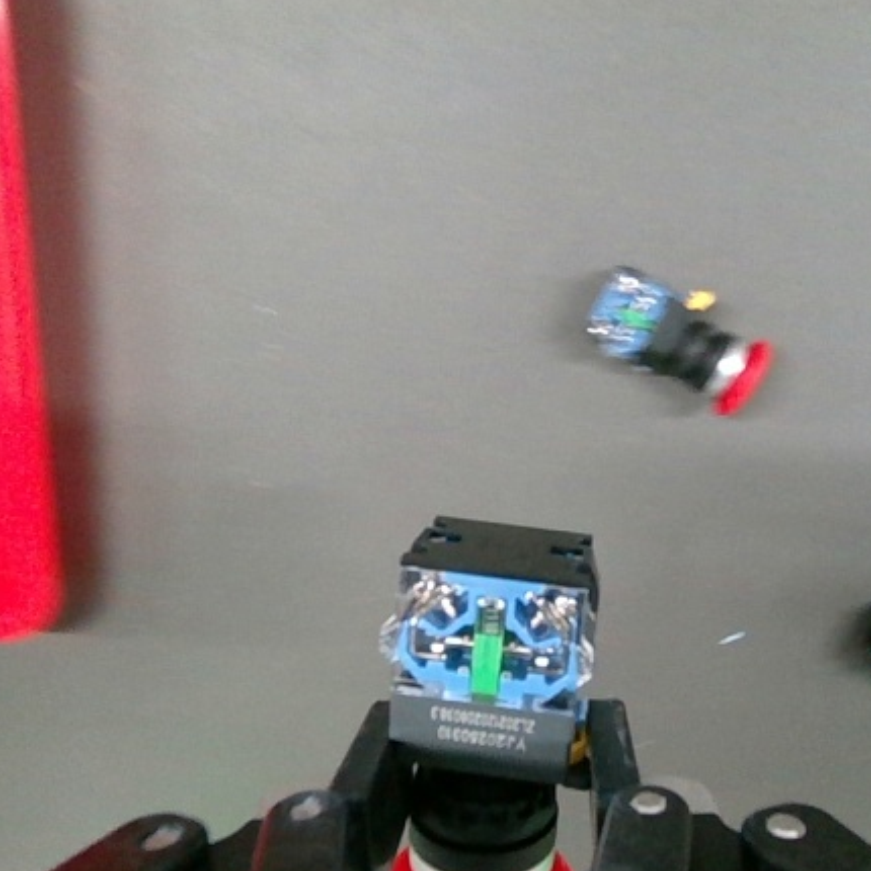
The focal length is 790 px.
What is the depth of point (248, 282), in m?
0.36
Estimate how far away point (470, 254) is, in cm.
34.9
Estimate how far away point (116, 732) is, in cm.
43.4
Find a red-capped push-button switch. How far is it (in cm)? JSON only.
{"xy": [493, 669], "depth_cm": 13.6}
